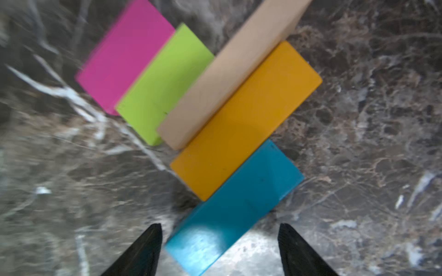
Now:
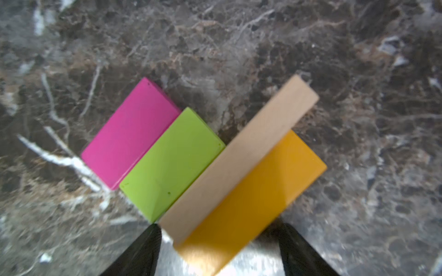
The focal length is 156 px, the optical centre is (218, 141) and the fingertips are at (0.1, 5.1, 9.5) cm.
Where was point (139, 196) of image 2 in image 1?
[135, 118]
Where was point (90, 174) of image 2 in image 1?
[84, 104]
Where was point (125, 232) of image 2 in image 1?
[121, 162]
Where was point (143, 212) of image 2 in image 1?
[139, 137]
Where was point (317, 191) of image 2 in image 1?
[309, 114]
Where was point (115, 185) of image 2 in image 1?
[111, 107]
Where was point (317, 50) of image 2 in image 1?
out of view
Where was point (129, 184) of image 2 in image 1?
[125, 106]
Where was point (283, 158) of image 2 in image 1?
[279, 69]
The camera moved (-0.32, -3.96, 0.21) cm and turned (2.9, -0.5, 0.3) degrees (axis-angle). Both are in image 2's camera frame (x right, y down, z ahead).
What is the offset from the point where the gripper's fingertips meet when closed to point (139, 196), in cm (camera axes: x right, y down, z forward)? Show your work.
Match in image 1: (135, 118)
Lens distortion: small
With the camera's turn undone = (135, 118) rotated by (-2.9, 0.5, -0.3) degrees = (137, 127)
Shift in y = 127 - 196 = -69 px
Pixels from centre = 127 - 141 = -14 px
Depth = (focal length · move down - pixels from centre · move ahead) / shift = (156 · (-3.96) - (-14) · 0.21) / (-69) = (-617.76 - (-2.94)) / (-69) = -614.82 / (-69) = 8.9 cm
Right of the camera ≈ -4.6 cm
Down from the camera ≈ 2.9 cm
From the fingertips = (right, down, depth) - fingertips = (-4.6, 2.9, 8.9) - (0.1, 5.1, 9.5) = (-4.7, -2.2, -0.6) cm
Is that point where the fingertips would close? no
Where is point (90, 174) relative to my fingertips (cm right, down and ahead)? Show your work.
Match in image 1: (84, 104)
Lens distortion: small, but non-square pixels can throw off triangulation
Estimated depth ≈ 10.9 cm
Right of the camera ≈ -9.0 cm
Down from the camera ≈ 2.1 cm
From the fingertips = (right, down, depth) - fingertips = (-9.0, 2.1, 10.9) - (0.1, 5.1, 9.5) = (-9.1, -3.0, 1.4) cm
Is that point where the fingertips would close? no
